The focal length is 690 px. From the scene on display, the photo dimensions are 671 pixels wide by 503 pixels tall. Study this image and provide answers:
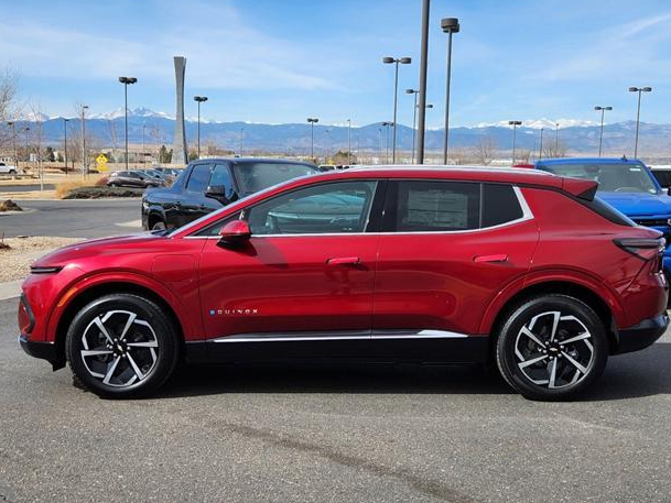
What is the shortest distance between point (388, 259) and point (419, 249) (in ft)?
0.77

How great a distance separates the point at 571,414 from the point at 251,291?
2386 mm

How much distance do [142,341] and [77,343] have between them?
0.45 meters

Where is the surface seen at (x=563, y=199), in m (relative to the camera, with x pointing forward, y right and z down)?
(5.09, 1.68, -0.38)

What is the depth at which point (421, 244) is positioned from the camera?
16.1 ft

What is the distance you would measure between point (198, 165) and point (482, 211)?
666cm

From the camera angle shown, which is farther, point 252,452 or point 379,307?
point 379,307

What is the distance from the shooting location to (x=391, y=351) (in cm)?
496

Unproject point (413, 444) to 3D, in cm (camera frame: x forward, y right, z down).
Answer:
(424, 48, 118)

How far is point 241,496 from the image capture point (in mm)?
3528

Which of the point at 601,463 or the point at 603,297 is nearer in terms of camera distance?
the point at 601,463

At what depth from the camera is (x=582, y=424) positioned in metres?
4.60

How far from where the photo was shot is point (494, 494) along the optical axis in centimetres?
357

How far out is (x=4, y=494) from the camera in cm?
356

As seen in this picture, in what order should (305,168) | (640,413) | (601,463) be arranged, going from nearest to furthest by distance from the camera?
(601,463) → (640,413) → (305,168)

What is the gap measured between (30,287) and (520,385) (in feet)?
11.9

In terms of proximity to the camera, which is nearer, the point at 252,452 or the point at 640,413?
the point at 252,452

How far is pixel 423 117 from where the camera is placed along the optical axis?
15.5m

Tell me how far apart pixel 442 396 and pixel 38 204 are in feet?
101

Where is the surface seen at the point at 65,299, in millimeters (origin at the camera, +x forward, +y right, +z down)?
(4943, -1919, 345)

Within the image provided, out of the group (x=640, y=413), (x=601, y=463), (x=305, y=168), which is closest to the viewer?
(x=601, y=463)

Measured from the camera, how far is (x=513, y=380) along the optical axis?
4.99 m

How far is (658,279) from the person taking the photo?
506 cm
